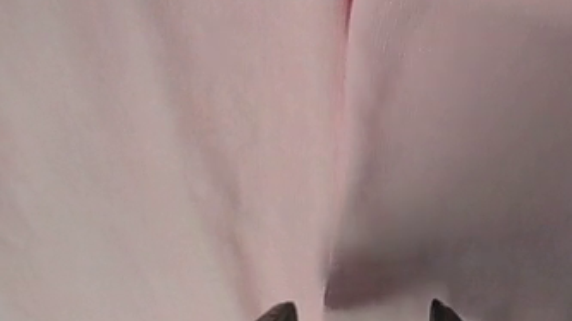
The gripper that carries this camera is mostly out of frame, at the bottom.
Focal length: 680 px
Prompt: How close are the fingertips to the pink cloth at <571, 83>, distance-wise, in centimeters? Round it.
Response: ~7 centimeters.

